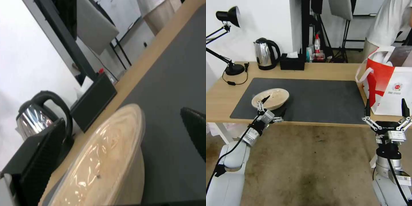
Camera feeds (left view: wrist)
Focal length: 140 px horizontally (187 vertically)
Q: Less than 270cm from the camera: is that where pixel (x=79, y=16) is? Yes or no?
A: Yes.
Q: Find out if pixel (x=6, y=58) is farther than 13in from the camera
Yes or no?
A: Yes.
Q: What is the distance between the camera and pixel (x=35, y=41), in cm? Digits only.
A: 68.8
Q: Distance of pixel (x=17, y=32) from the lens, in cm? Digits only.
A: 67.2
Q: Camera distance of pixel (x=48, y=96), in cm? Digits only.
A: 65.2
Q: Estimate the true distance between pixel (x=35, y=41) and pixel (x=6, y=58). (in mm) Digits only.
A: 143
